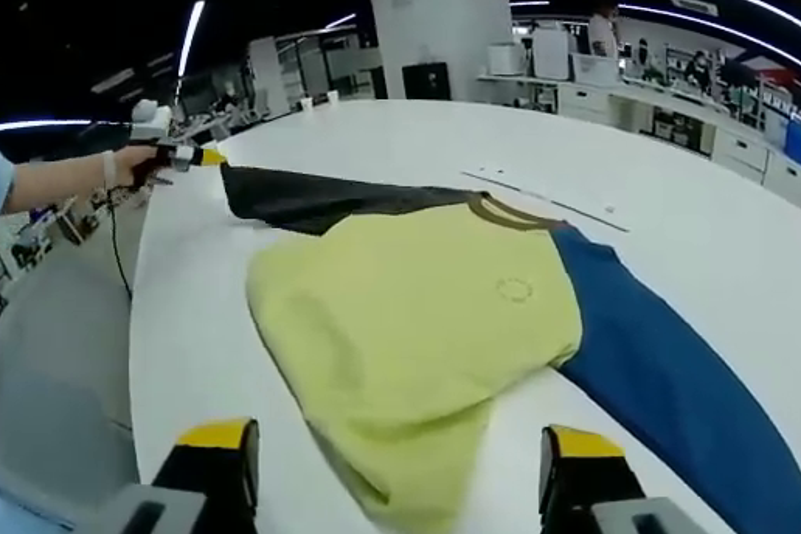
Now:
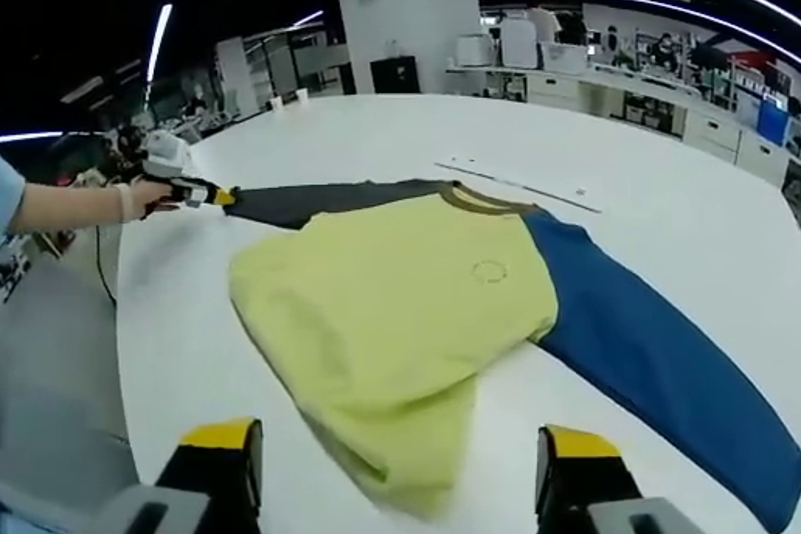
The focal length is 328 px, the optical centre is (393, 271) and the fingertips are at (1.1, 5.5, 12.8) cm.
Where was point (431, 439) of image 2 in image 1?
[439, 463]
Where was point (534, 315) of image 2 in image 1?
[557, 339]
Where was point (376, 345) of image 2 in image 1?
[391, 360]
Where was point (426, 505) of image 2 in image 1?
[428, 531]
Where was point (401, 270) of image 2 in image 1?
[423, 283]
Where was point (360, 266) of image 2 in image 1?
[382, 276]
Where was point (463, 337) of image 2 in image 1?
[481, 357]
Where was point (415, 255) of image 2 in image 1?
[438, 267]
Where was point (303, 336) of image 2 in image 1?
[317, 345]
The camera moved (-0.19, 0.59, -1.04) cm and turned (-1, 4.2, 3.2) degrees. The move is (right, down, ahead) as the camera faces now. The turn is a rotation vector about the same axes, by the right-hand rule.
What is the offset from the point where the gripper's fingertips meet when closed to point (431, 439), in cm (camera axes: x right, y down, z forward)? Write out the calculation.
Match in image 1: (439, 463)
Lens distortion: too large to triangulate
Depth by eye ≈ 18.4 cm
Right of the camera ≈ 2.3 cm
Down from the camera ≈ 10.4 cm
Offset = (right, down, depth) - fingertips = (2.3, 10.4, 18.4) - (1.1, 5.5, 12.8) = (1.2, 4.9, 5.6) cm
Between the fingers? no
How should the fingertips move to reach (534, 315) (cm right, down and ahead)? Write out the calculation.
Match in image 1: (557, 339)
Lens distortion: too large to triangulate
Depth by eye ≈ 24.5 cm
Right of the camera ≈ 11.3 cm
Down from the camera ≈ 3.5 cm
Offset = (right, down, depth) - fingertips = (11.3, 3.5, 24.5) - (1.1, 5.5, 12.8) = (10.2, -2.0, 11.7) cm
Between the fingers? no
